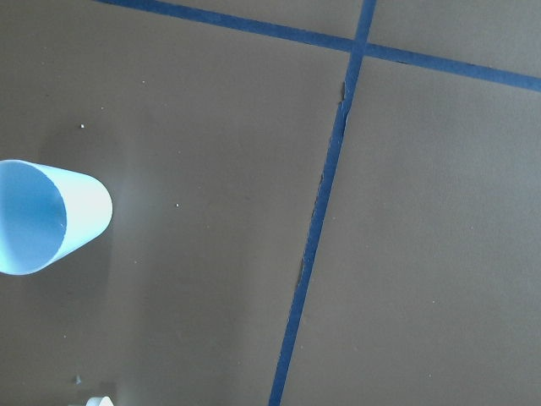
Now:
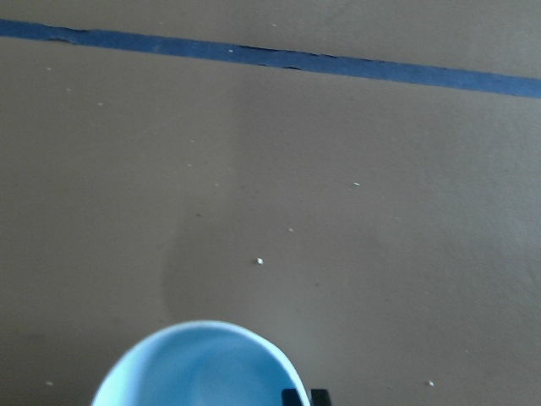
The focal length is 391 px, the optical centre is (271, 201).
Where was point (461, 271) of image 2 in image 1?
[201, 140]
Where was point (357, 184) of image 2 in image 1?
[143, 82]
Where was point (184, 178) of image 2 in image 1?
[39, 70]
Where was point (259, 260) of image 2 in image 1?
[82, 126]
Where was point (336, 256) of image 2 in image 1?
[128, 126]
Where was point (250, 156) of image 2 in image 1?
[80, 59]
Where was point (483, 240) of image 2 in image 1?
[216, 122]
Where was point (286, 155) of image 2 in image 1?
[102, 60]
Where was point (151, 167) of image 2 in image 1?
[19, 62]
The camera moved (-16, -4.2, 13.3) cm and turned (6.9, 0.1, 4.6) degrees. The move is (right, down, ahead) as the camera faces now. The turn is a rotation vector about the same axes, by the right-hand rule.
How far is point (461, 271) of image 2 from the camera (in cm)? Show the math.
In image 1: (201, 140)
Lens distortion: small
Corrected for the turn = (201, 140) rotated by (-6.9, -0.1, -4.6) degrees = (198, 193)
Shift in x = 198 - 461 = -263 px
Pixels from centre = 198 - 271 = -73 px
Depth = (focal length * move right - pixels from centre * move ahead) / shift = (391 * (-16) - (-73) * 13.3) / (-263) = (-6256 - (-970.9)) / (-263) = -5285.1 / (-263) = 20.1 cm
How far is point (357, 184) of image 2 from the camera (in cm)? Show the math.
In image 1: (143, 82)
Lens distortion: small
Corrected for the turn = (143, 82) rotated by (-6.9, -0.1, -4.6) degrees = (139, 142)
Shift in x = 139 - 357 = -218 px
Pixels from centre = 139 - 271 = -132 px
Depth = (focal length * move right - pixels from centre * move ahead) / shift = (391 * (-16) - (-132) * 13.3) / (-218) = (-6256 - (-1755.6)) / (-218) = -4500.4 / (-218) = 20.6 cm
